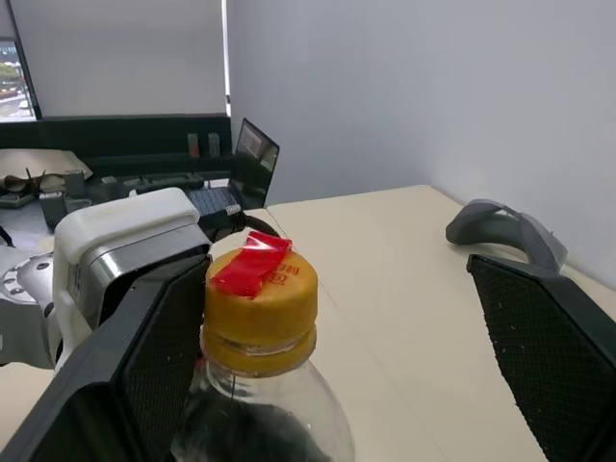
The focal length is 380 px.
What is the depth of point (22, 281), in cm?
17.9
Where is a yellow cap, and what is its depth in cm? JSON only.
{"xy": [264, 334], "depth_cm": 8.6}
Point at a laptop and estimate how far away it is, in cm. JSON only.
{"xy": [238, 188], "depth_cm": 95.6}
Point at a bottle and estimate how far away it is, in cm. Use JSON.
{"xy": [262, 404], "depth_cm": 10.1}
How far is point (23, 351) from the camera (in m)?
0.185
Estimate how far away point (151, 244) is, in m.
0.112
